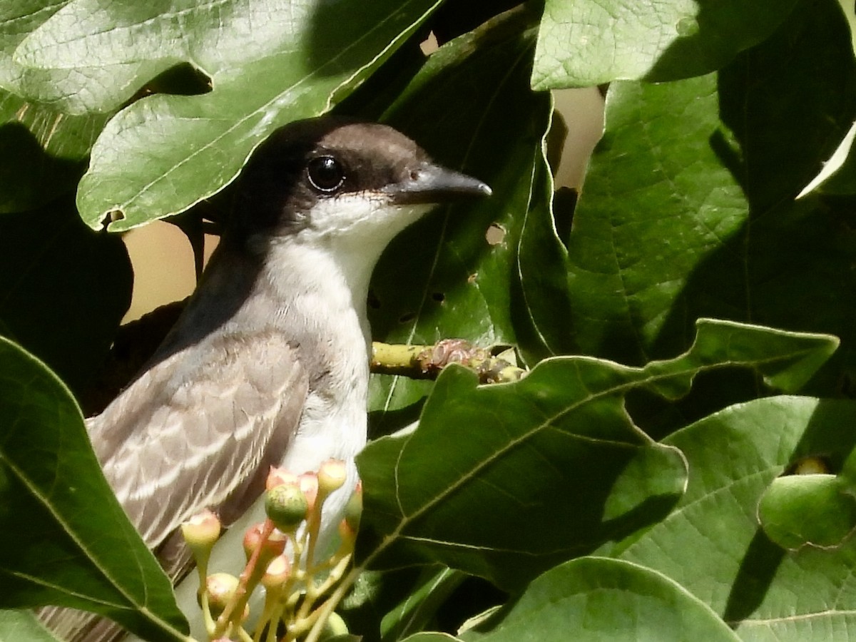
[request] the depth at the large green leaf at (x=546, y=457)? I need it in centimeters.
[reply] Approximately 26.6 centimetres.
